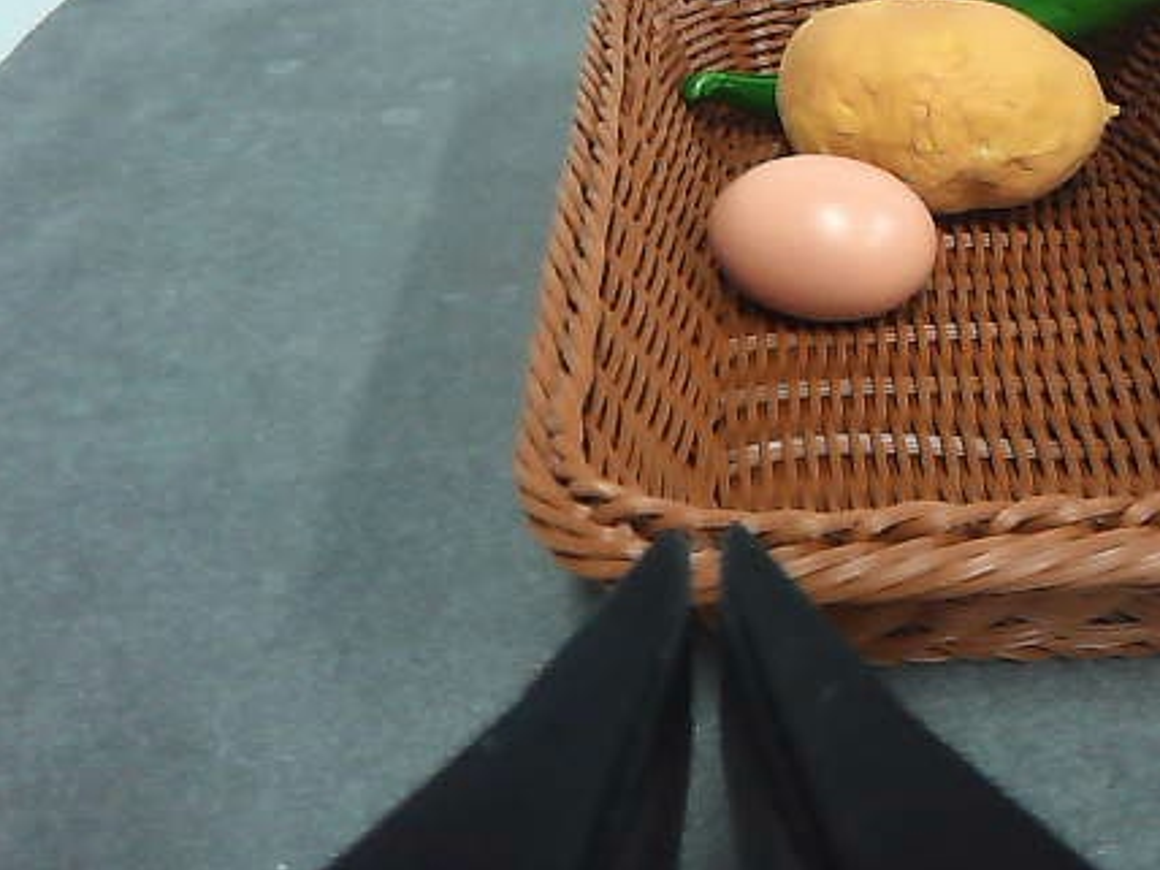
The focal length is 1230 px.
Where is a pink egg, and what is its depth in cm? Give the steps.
Location: (827, 239)
Edge pixels: (711, 237), (939, 237)
Apparent span = 939 - 711 = 228 px
Physical span ≈ 5.9 cm
Distance from the camera = focal length · physical span / apparent span = 1230 · 5.9 / 228 = 31.8 cm
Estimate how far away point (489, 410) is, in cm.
32.6
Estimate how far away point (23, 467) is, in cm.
31.8
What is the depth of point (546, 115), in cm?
47.3
